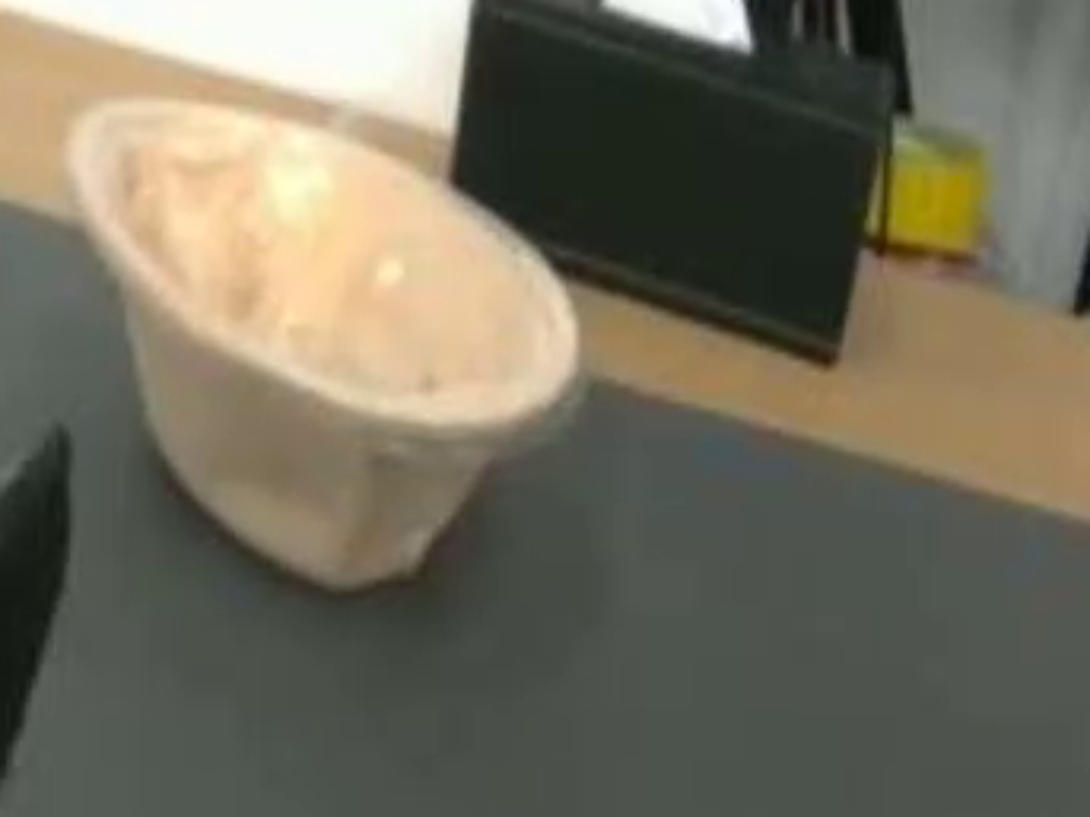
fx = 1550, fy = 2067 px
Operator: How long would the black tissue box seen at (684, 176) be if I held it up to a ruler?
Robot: 19.4 centimetres
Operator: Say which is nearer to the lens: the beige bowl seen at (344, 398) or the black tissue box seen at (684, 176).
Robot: the beige bowl
